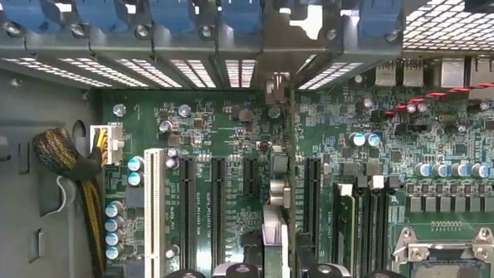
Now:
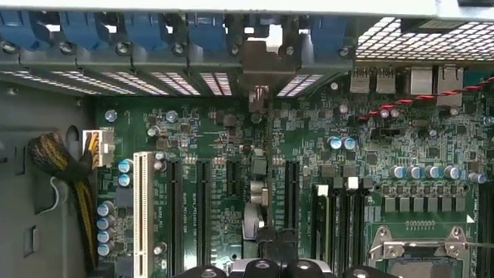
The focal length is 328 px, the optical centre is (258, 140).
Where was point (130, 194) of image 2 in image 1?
[141, 194]
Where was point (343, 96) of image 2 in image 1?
[366, 90]
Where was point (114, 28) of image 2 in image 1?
[133, 8]
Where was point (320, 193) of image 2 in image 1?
[343, 193]
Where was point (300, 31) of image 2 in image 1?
[342, 13]
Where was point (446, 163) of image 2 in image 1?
[473, 160]
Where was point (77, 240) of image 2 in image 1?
[84, 242]
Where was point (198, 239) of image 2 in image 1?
[212, 241]
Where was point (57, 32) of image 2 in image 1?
[69, 13]
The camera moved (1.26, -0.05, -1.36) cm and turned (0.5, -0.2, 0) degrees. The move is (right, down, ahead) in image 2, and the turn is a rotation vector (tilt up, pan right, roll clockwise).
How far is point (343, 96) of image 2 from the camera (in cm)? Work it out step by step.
Match in image 1: (366, 90)
Lens distortion: small
Corrected for the turn = (366, 90) rotated by (-0.5, 0.2, 0) degrees = (367, 93)
Parallax in x = 367 - 343 = 24 px
Pixels from centre = 367 - 258 = 109 px
Depth = (focal length * move right - pixels from centre * move ahead) / parallax = (328 * 1.26 - 109 * (-1.36)) / 24 = (413.28 - (-148.24)) / 24 = 561.52 / 24 = 23.4 cm
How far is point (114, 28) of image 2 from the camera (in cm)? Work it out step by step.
Match in image 1: (133, 8)
Lens distortion: small
Corrected for the turn = (133, 8) rotated by (-0.5, 0.2, 0) degrees = (135, 11)
Parallax in x = 135 - 114 = 21 px
Pixels from centre = 135 - 258 = -123 px
Depth = (focal length * move right - pixels from centre * move ahead) / parallax = (328 * 1.26 - (-123) * (-1.36)) / 21 = (413.28 - 167.28) / 21 = 246 / 21 = 11.7 cm
